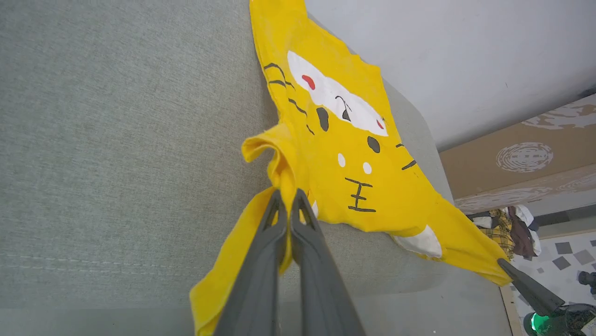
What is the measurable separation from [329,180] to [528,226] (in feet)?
4.990

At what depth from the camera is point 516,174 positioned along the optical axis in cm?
85.9

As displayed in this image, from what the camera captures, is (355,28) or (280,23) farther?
(355,28)

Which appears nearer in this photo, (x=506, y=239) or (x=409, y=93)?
(x=409, y=93)

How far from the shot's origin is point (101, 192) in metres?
0.159

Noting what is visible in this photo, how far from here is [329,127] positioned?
0.308 metres

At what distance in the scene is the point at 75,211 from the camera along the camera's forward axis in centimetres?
14.8

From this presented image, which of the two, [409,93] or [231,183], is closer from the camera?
[231,183]

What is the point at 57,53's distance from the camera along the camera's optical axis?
15.9 cm

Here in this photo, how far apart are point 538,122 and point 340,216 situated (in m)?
1.069

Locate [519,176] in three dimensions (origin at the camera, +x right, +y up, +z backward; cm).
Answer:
(84.8, -5.3, -84.7)

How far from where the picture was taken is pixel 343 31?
0.652m

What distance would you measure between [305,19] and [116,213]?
37.0cm

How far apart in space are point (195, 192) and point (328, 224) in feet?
0.526

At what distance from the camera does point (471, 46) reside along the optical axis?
0.690m

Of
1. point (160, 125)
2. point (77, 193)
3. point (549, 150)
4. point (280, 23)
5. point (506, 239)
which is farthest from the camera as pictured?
point (506, 239)

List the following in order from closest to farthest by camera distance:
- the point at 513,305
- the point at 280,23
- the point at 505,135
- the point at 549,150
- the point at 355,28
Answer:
the point at 280,23 → the point at 355,28 → the point at 549,150 → the point at 505,135 → the point at 513,305

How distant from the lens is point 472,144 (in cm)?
101.0

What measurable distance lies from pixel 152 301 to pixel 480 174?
1189 millimetres

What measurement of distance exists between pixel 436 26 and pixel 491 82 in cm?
36.6

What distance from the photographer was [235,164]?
0.727 ft

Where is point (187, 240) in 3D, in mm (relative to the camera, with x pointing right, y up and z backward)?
(-89, -64, -189)

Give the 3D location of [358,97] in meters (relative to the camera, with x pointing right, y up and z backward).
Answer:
(0.107, 0.111, -0.398)
